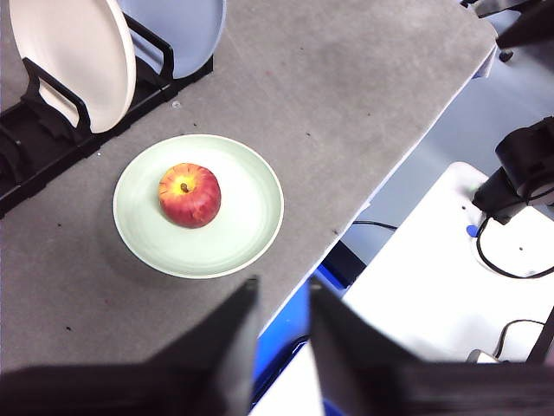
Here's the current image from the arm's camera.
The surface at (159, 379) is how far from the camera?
5.5 cm or so.
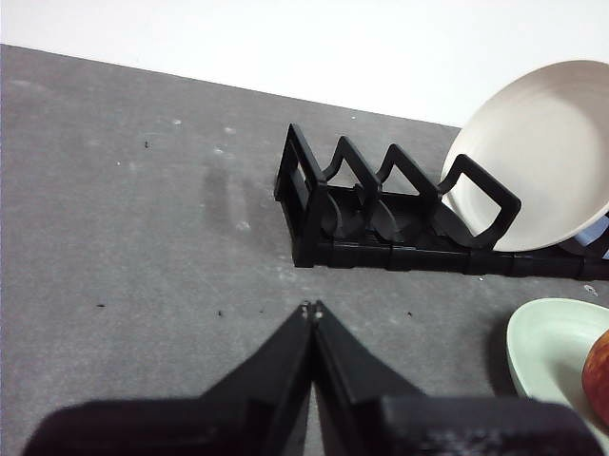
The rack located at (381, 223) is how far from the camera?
40.8 cm or so.
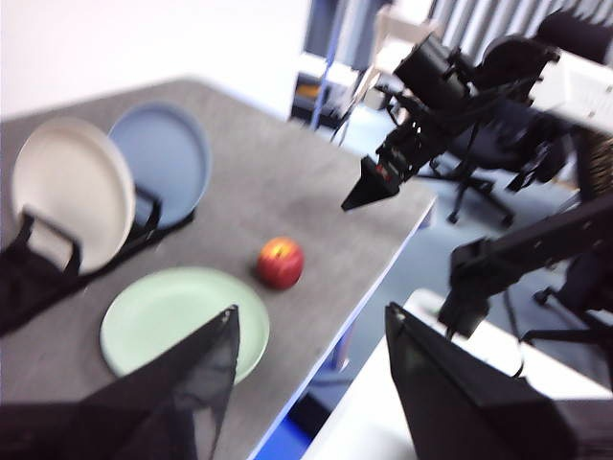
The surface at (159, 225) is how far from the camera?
68.6 cm or so.
